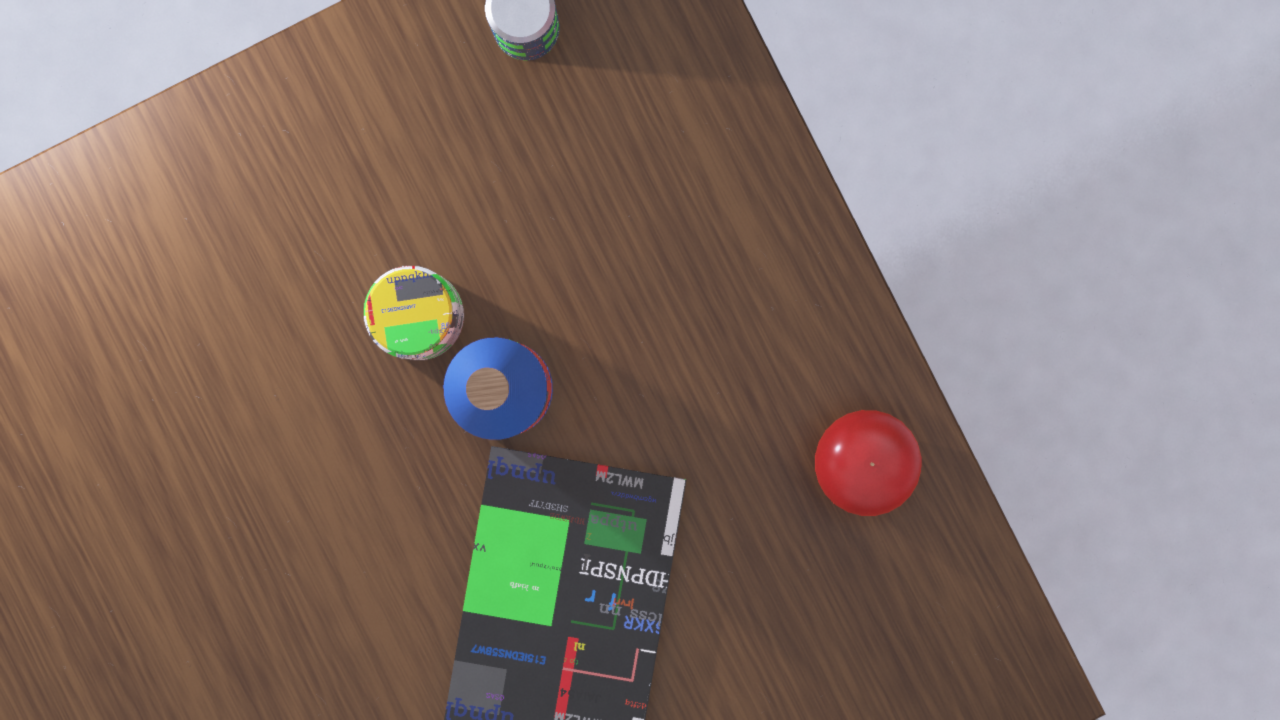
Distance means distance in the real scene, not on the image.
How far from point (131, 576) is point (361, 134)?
0.401 meters

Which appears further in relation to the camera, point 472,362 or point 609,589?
point 609,589

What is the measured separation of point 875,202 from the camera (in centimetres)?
327.0

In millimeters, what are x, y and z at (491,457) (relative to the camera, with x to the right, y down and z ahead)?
(-118, 78, 2446)

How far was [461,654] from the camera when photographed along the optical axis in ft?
8.020

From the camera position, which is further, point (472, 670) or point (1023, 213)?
point (1023, 213)

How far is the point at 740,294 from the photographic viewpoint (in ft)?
8.092

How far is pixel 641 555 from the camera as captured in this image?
244.5 cm

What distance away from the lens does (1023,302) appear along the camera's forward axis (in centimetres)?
326.9

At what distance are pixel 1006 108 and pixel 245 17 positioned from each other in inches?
32.19

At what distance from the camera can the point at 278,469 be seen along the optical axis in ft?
8.088

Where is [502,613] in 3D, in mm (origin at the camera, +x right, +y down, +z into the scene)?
(-110, 202, 2445)

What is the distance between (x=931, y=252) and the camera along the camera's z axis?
3.269 metres

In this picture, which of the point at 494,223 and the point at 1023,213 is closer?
the point at 494,223

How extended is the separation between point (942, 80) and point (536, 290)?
93.3 centimetres

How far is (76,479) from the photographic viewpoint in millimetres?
2465

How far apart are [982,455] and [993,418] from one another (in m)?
0.041

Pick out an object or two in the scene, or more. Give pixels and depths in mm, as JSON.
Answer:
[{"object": "can", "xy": [523, 26], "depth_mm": 2334}]
